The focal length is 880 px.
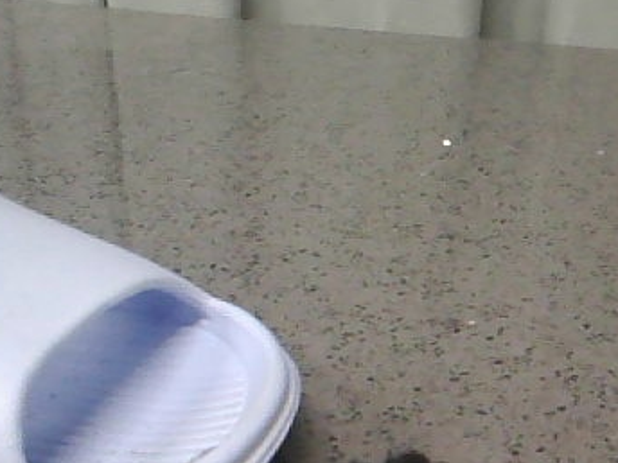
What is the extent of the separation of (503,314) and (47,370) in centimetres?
14.8

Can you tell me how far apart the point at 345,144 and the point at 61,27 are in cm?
26.5

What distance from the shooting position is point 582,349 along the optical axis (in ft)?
0.866

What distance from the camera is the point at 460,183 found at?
380 millimetres

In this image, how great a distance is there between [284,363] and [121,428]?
41 millimetres

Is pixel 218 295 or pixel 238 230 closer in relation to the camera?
pixel 218 295

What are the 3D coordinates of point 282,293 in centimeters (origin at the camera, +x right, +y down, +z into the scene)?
(-0.9, 2.1, 29.5)

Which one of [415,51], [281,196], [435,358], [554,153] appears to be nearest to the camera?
[435,358]

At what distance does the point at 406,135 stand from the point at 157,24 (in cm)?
25.3

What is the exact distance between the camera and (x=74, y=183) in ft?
1.224

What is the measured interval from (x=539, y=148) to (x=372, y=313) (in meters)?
0.176

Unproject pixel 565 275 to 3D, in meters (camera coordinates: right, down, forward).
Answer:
(0.091, 0.015, 0.306)

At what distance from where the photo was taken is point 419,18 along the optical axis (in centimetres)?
61.3

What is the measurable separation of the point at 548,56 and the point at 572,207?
23.5 cm

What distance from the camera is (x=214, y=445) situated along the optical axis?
0.617 feet

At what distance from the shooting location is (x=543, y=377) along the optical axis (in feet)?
0.822

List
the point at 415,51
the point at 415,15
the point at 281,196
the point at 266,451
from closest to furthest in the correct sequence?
the point at 266,451, the point at 281,196, the point at 415,51, the point at 415,15

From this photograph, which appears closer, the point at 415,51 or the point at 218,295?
the point at 218,295

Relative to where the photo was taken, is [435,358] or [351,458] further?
[435,358]

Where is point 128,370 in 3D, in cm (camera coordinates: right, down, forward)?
(-4.5, 3.5, 22.5)

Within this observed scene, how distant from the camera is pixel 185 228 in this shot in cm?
33.8

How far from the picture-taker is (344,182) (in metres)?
0.379

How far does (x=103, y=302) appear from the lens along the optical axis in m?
0.208
